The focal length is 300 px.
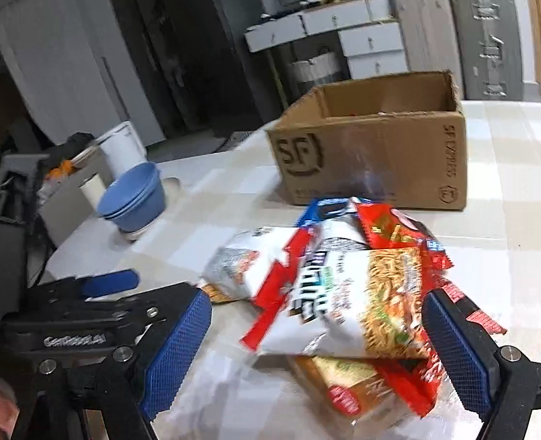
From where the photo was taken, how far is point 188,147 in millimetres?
2661

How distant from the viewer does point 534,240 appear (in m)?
0.193

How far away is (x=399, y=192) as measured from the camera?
28.8cm

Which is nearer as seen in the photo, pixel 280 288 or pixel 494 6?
pixel 280 288

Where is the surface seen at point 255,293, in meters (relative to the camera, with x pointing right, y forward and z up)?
(-0.012, 0.231, -0.057)

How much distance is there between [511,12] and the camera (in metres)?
0.857

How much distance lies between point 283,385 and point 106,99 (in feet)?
12.649

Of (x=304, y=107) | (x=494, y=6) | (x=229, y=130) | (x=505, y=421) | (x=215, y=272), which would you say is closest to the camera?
(x=505, y=421)

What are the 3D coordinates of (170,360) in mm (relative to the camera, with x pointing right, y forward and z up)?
(-31, 78, -41)

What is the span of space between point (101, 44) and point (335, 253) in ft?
12.458

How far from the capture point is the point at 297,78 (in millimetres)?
1878

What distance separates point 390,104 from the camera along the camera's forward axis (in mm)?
377

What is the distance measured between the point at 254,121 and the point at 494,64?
1.743 m

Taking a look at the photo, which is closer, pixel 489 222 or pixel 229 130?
pixel 489 222

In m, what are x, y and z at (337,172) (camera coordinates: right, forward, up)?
(0.072, 0.313, 0.051)

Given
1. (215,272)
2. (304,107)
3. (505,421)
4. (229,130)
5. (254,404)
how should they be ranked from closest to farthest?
(505,421) → (254,404) → (215,272) → (304,107) → (229,130)

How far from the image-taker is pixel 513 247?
20.0 cm

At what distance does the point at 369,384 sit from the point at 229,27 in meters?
2.272

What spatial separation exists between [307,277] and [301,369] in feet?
0.198

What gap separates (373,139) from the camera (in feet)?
0.868

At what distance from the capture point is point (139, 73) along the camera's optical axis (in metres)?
2.683

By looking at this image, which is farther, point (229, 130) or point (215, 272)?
point (229, 130)

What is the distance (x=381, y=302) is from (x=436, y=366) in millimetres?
49
